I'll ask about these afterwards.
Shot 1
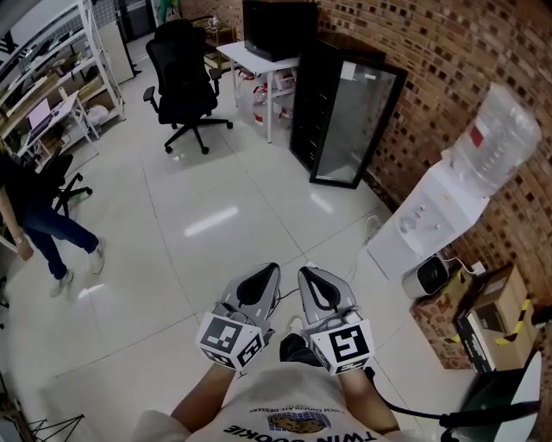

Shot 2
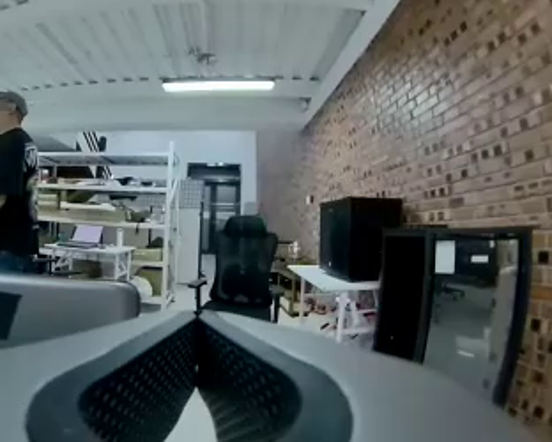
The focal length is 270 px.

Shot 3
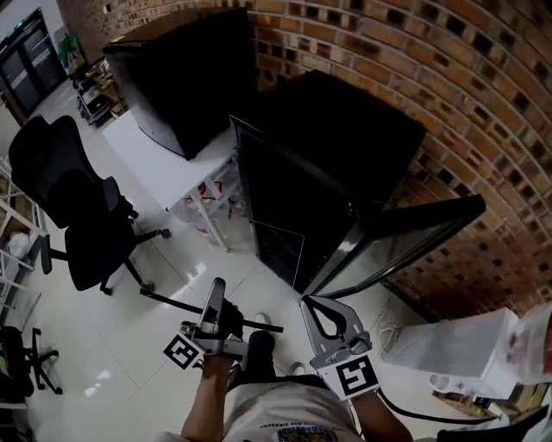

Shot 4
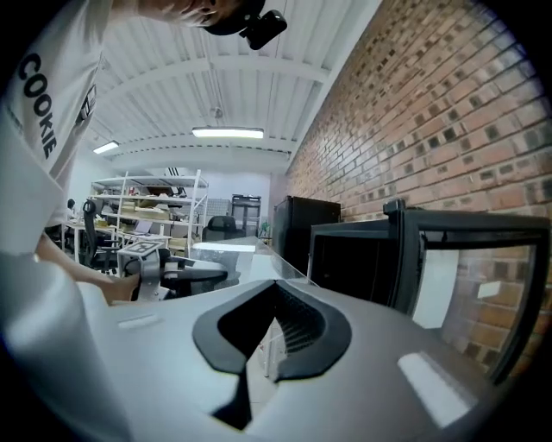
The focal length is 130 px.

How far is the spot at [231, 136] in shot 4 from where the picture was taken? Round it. Roughly 2.3 meters.
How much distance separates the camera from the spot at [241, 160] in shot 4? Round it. 2.7 meters.
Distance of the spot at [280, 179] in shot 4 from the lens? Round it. It's 3.8 meters away.
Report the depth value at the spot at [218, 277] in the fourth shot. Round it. 0.2 meters from the camera.
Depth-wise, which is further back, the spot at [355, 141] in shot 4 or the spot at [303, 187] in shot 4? The spot at [303, 187] in shot 4.
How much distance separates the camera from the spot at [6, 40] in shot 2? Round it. Close to 1.4 meters.
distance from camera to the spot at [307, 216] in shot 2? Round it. Estimated at 3.5 meters.
